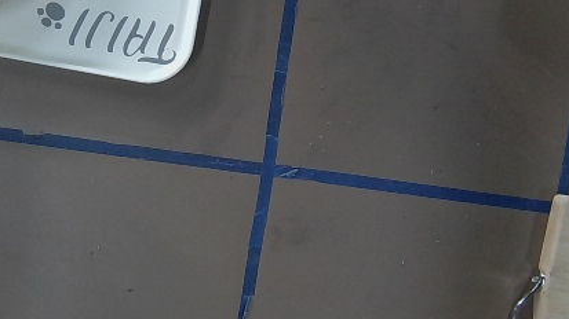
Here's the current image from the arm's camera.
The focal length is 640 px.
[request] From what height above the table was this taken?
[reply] The camera is at 48.9cm.
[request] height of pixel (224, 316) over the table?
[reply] Its height is 0.0cm.
